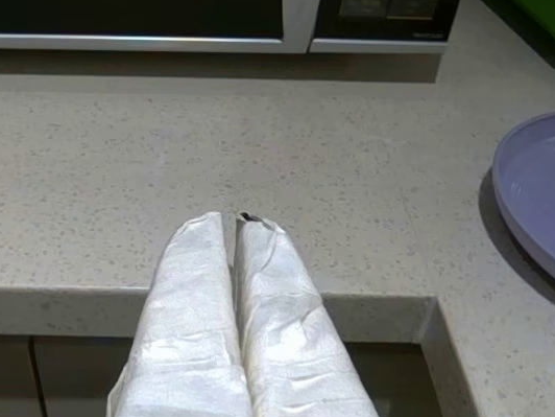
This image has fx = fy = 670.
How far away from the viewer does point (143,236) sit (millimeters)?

roughly 352 mm

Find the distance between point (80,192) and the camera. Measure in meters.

roughly 0.374 m

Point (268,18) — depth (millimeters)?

roughly 481 mm

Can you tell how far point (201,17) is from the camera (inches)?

roughly 18.6 in

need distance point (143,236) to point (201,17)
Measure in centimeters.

roughly 19.0 cm

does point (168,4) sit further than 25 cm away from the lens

yes

